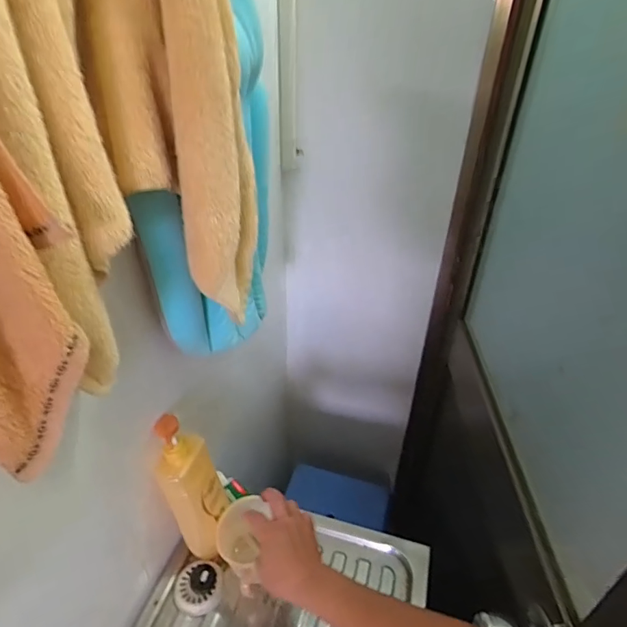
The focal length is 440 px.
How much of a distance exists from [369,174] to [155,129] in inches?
19.12

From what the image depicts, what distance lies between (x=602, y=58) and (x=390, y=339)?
0.609m

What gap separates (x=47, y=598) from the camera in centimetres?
47.3

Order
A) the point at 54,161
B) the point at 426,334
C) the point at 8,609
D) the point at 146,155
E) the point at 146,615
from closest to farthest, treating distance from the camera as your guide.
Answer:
1. the point at 54,161
2. the point at 146,155
3. the point at 8,609
4. the point at 146,615
5. the point at 426,334

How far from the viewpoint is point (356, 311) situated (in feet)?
3.159

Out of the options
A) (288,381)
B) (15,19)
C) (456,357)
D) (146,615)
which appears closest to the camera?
(15,19)

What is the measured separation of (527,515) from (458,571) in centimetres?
29.7

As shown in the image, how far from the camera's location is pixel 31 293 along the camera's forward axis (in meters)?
0.278

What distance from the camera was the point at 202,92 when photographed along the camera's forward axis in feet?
1.199

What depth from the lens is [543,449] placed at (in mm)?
577

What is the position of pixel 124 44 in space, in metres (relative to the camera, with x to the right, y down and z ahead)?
(-0.147, -0.209, 0.343)

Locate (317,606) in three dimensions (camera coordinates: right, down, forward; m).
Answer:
(0.004, 0.324, 0.491)

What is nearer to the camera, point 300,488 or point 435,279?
point 435,279

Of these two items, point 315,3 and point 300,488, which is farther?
point 300,488

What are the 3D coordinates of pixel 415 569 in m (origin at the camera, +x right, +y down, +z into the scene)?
(0.157, 0.393, 0.683)

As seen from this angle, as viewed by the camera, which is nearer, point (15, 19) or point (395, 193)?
point (15, 19)

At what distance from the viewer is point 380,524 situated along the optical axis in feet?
3.449

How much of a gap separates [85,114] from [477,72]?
558 millimetres

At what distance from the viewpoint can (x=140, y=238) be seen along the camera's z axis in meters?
0.459

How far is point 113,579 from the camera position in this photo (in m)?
0.577

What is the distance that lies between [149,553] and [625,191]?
72.1cm

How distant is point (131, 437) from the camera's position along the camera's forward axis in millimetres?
549

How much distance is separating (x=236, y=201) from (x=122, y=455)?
0.342m
